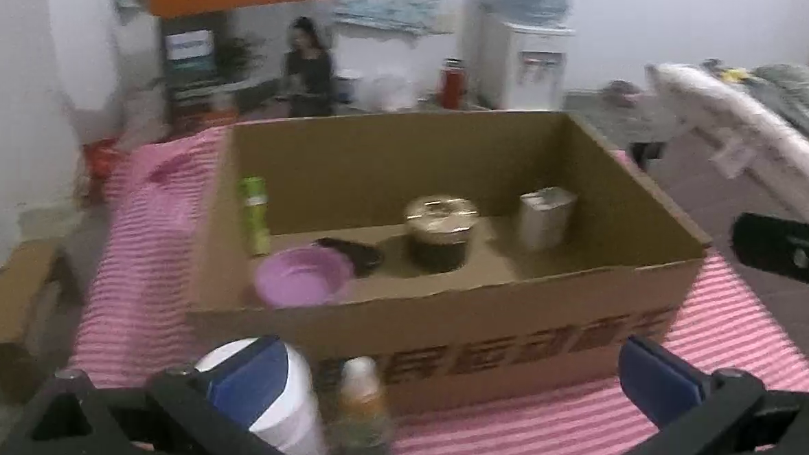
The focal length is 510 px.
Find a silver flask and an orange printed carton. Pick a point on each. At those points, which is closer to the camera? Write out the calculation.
Silver flask: pixel (544, 217), depth ≈ 44.9 cm
Orange printed carton: pixel (244, 27), depth ≈ 108.4 cm
Comparison: 44.9 < 108.4
Closer: silver flask
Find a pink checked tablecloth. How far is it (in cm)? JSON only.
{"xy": [518, 439], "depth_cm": 30.5}
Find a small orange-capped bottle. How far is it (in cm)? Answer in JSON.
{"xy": [362, 412], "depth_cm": 23.2}
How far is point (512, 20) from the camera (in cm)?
180.2
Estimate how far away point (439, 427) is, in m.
0.308
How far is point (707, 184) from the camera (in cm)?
79.1
